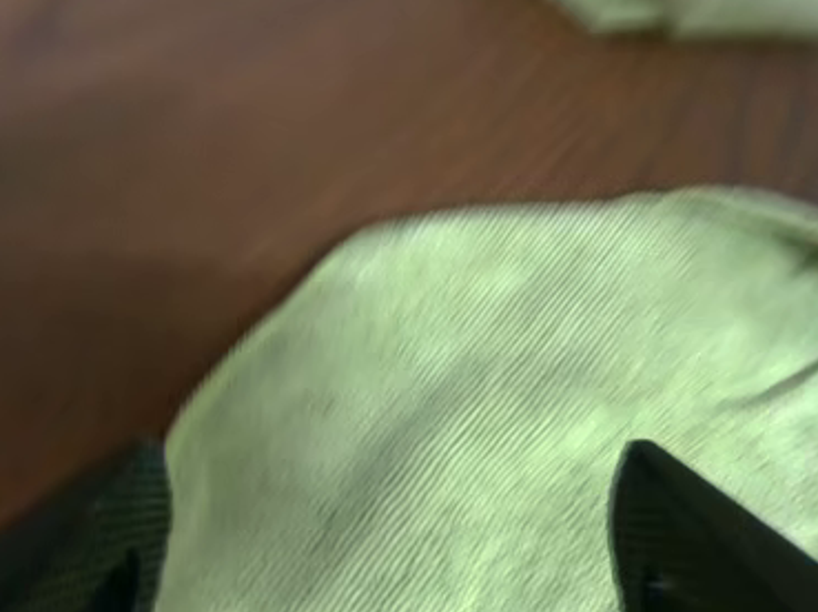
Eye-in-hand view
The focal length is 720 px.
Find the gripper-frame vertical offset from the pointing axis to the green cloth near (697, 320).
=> 0.071 metres down.
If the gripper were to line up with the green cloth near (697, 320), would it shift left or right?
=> right
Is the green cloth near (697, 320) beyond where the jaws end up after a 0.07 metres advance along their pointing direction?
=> Yes.
